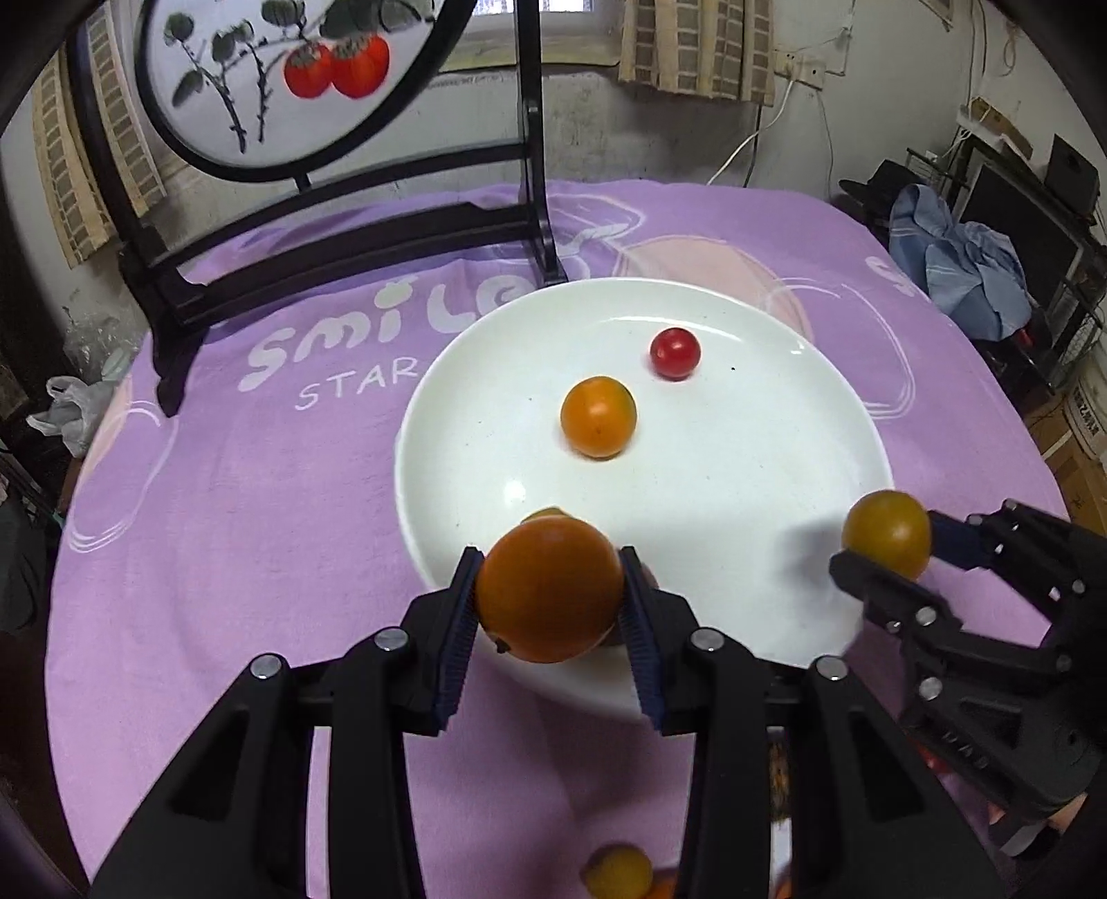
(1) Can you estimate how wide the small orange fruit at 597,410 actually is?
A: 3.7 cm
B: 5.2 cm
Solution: A
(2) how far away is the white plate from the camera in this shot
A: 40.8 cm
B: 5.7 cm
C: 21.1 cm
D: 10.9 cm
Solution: C
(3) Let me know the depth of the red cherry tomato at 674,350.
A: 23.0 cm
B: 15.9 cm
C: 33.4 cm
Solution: A
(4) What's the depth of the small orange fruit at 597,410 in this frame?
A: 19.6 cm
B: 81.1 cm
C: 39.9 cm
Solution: A
